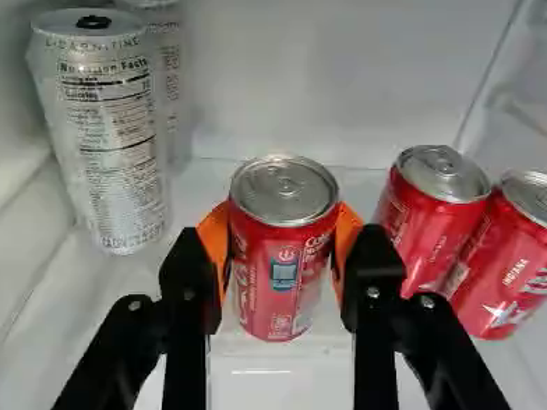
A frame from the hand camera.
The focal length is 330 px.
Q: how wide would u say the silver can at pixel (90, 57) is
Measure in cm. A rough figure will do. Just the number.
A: 6
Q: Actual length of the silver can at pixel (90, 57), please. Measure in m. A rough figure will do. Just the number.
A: 0.16
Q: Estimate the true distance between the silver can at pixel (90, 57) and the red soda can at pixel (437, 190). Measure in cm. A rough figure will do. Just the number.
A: 19
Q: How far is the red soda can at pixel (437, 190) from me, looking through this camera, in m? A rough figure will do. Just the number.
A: 0.18
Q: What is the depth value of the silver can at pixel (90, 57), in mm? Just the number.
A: 164
